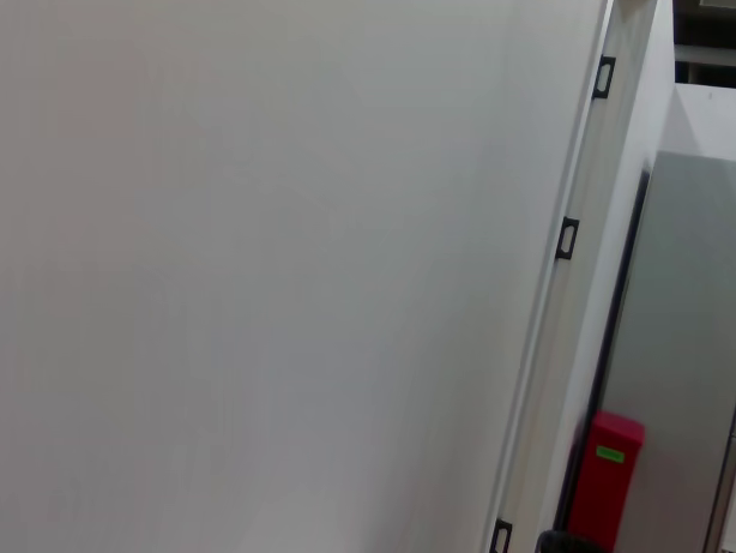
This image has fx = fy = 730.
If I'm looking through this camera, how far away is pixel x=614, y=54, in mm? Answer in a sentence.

Pixel x=614, y=54 sits 1862mm from the camera.

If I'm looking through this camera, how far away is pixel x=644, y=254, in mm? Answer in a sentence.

Pixel x=644, y=254 sits 2682mm from the camera.

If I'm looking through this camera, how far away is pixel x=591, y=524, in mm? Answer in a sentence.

Pixel x=591, y=524 sits 2614mm from the camera.

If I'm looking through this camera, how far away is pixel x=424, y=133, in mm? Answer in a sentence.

Pixel x=424, y=133 sits 649mm from the camera.

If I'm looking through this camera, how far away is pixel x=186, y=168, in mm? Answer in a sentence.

Pixel x=186, y=168 sits 376mm from the camera.

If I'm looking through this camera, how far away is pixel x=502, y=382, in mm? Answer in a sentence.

Pixel x=502, y=382 sits 1152mm from the camera.

